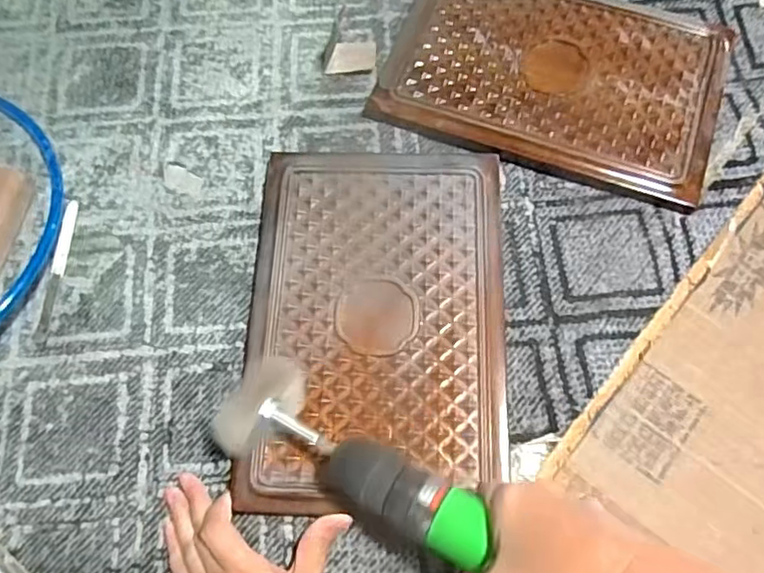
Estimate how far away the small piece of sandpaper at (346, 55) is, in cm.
59.8
